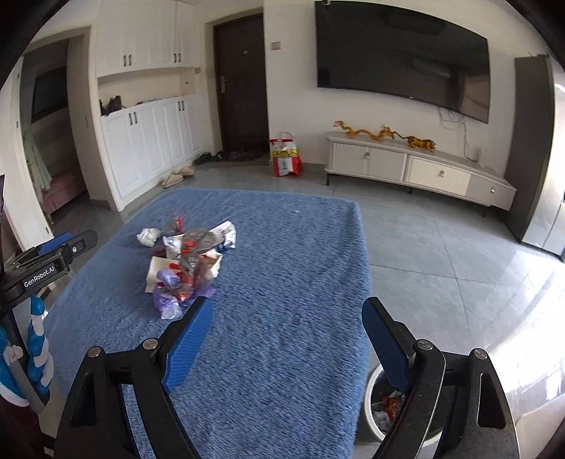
depth from camera for the spot at 186,180
Round it. -> approximately 2.07 metres
Give the depth of the spot at 221,343 relative to the camera. Round it. -> approximately 0.24 metres
I want the one farther from the camera, the spot at 355,298 or the bin at 371,388. -> the bin at 371,388
What's the extra depth of the spot at 302,71 beyond the spot at 410,368? Round it. -> approximately 1.39 metres
Is the spot at 423,333 further away from the camera than the spot at 338,103? -> no
